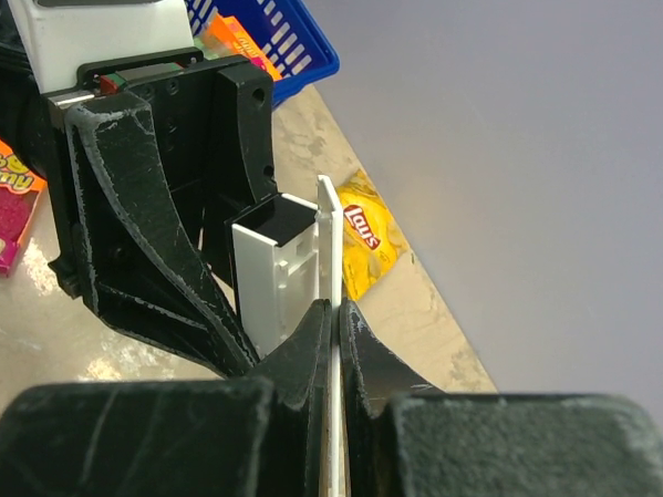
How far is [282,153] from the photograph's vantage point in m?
0.724

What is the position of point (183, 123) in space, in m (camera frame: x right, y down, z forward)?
(-0.056, -0.047, 0.166)

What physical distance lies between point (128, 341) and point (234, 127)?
41.5 centimetres

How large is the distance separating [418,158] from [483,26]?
221mm

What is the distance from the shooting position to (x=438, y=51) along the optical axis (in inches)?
25.44

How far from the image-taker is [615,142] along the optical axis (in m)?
0.543

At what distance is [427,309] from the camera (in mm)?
795

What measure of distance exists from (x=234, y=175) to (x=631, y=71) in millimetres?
539

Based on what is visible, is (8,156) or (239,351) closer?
(239,351)

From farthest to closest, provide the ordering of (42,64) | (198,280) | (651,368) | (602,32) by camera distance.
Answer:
(651,368) > (602,32) > (198,280) > (42,64)

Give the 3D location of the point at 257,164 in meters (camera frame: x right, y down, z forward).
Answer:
(-0.031, -0.035, 0.182)

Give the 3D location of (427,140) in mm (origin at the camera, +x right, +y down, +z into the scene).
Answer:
(159, -178, 716)

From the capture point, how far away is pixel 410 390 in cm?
7.4

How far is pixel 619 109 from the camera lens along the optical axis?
527 mm

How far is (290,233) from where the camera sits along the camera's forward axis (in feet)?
0.466

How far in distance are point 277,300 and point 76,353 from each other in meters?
0.422

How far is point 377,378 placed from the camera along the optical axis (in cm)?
8.0

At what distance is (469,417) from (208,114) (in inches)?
6.55

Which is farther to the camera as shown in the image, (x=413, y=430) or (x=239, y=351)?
(x=239, y=351)

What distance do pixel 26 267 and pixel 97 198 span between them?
41.1 centimetres

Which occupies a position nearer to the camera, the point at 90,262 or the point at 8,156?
the point at 90,262

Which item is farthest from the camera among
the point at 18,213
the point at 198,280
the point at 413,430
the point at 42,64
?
the point at 18,213

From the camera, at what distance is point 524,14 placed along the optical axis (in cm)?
55.3
